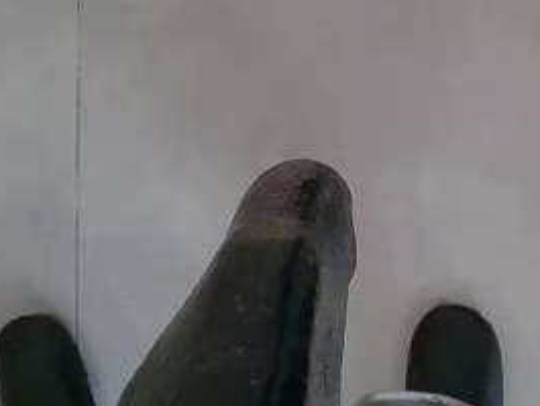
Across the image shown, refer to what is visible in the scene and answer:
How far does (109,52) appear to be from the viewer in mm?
734

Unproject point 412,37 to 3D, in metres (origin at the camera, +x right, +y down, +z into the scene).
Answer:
(0.120, -0.139, 0.661)

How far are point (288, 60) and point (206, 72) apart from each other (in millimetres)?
73

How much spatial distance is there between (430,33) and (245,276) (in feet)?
2.02

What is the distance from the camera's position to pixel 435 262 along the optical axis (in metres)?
0.64

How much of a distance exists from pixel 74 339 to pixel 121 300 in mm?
51

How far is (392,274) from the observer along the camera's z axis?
65.2 cm

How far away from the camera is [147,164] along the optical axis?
71.3 cm

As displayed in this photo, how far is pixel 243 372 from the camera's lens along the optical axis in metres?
0.07

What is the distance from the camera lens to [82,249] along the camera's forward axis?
0.72 m

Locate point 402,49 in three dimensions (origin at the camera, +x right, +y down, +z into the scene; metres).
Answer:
(0.111, -0.129, 0.663)

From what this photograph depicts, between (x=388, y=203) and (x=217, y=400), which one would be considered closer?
(x=217, y=400)

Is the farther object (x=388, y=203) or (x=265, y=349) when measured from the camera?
(x=388, y=203)

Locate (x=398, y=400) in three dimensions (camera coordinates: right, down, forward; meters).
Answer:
(0.051, 0.077, 0.321)

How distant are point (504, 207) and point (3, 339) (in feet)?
1.39

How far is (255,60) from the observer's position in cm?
69.7

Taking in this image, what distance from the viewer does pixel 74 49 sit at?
744 millimetres

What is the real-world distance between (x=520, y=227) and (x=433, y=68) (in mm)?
149

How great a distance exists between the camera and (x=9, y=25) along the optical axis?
766mm
